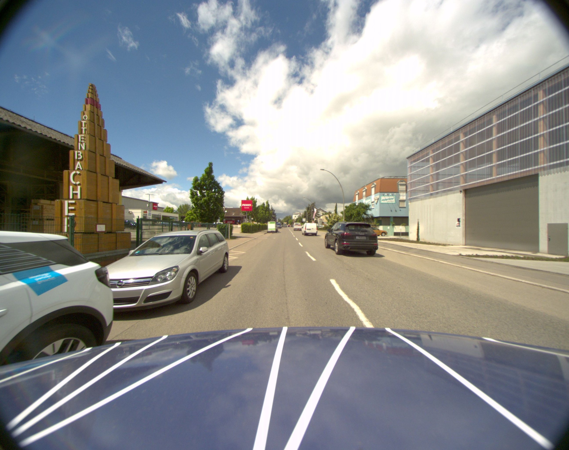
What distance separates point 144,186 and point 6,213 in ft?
28.7

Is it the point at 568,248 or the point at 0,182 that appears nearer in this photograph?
the point at 568,248

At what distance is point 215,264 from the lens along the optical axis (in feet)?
18.9

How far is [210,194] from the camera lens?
75.3ft

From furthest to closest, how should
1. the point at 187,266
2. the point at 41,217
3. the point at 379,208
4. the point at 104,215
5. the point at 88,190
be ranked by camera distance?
the point at 379,208 > the point at 41,217 > the point at 104,215 > the point at 88,190 > the point at 187,266

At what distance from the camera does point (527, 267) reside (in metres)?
7.69

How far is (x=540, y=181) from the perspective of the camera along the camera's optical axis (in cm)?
1478

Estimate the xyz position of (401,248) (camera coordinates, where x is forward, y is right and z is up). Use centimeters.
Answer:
(1376, 795, -146)

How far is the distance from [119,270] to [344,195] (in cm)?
2893

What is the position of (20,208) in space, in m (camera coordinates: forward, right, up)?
(15.00, -19.90, 1.42)

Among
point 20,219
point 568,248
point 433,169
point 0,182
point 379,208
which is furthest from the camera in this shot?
point 379,208

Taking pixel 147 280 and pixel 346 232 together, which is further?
pixel 346 232

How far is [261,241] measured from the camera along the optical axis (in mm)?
20983

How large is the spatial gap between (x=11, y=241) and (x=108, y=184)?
15257mm

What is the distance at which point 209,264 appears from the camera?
5.27m

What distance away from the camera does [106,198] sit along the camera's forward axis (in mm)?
7360

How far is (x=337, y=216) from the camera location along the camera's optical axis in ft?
194

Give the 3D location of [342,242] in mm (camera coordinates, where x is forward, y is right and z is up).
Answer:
(8872, 2536, -670)

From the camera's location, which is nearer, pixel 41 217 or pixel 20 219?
pixel 41 217

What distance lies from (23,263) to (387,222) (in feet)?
157

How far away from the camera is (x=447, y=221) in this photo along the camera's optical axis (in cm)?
2328

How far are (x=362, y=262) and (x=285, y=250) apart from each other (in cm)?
571

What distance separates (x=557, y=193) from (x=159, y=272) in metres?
23.8
